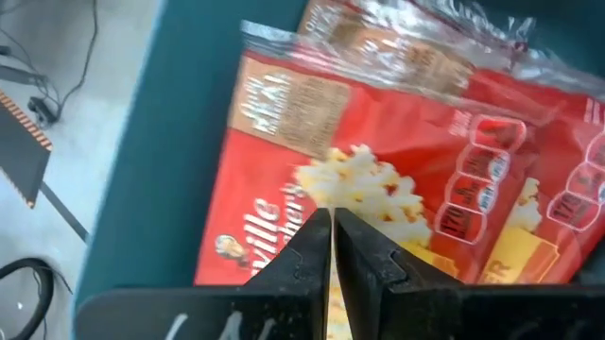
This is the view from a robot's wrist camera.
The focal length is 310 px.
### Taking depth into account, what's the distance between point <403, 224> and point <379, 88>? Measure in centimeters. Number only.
5.0

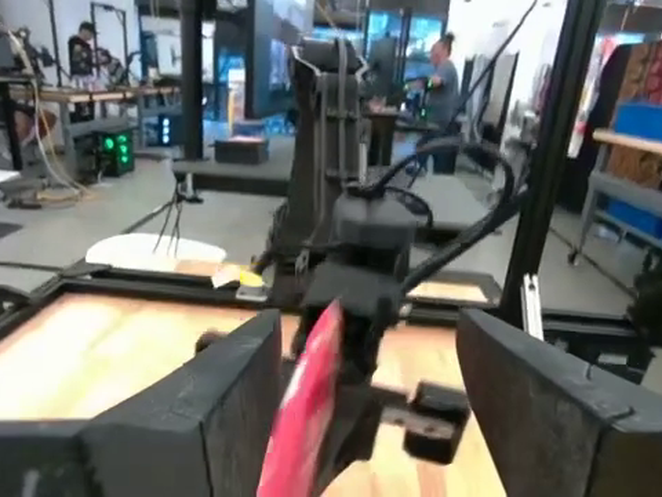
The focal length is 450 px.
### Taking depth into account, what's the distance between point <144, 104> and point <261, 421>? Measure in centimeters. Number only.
591.8

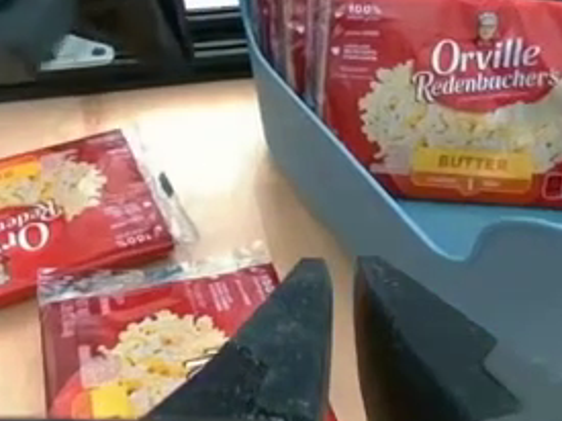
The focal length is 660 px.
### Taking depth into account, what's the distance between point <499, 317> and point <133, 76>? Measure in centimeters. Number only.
28.9

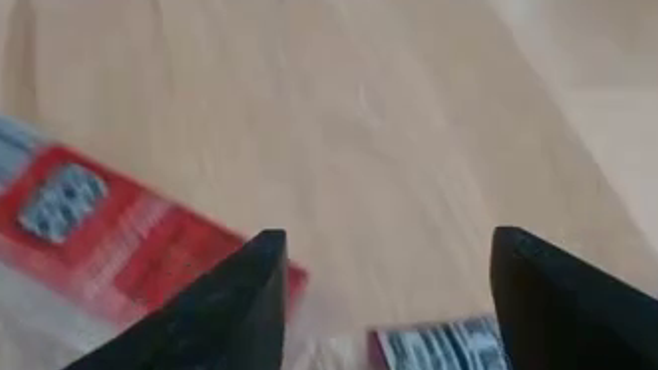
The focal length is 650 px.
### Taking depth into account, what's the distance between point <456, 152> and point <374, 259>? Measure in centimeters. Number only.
5.4

